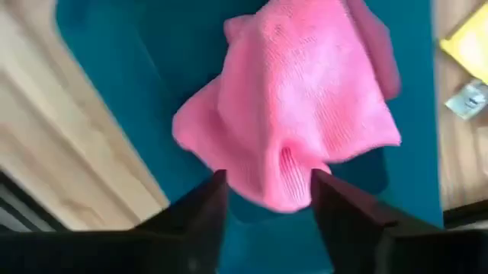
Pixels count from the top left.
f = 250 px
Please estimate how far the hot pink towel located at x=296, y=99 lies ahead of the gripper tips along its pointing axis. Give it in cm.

~3.6 centimeters

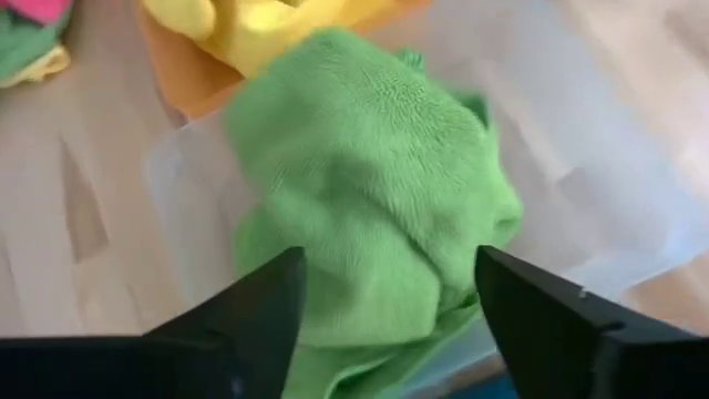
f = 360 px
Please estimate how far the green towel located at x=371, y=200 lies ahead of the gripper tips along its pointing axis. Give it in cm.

~4.3 centimeters

